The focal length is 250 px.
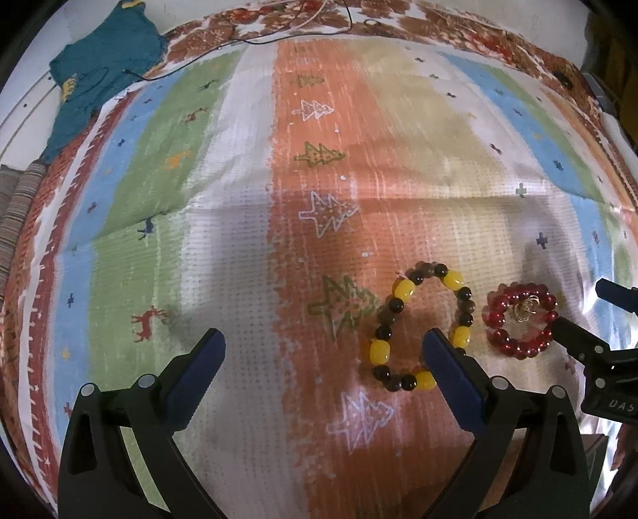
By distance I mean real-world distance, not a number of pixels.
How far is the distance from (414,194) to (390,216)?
0.101 ft

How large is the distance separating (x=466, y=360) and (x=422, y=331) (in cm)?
6.3

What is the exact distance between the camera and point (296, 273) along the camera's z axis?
0.15 meters

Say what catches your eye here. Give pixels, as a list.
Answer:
- yellow bracelet (423, 331)

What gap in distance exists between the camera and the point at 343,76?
248mm

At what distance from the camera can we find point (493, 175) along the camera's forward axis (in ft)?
0.60

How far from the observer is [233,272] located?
15.2 centimetres

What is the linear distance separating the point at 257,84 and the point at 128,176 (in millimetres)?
195

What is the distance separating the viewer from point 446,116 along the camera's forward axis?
0.22 meters

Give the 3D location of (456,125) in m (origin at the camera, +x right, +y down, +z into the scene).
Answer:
(0.148, -0.153, 0.212)

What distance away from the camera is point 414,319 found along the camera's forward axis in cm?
14.3

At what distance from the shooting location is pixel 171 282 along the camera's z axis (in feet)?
0.49

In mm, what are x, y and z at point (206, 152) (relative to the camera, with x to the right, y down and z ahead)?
(-113, -106, 199)

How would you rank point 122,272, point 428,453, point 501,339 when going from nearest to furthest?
point 428,453
point 501,339
point 122,272

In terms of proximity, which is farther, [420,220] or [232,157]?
[232,157]

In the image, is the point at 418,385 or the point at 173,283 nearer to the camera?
the point at 418,385

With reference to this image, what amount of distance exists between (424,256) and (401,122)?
0.15m

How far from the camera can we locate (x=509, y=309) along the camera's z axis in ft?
0.47
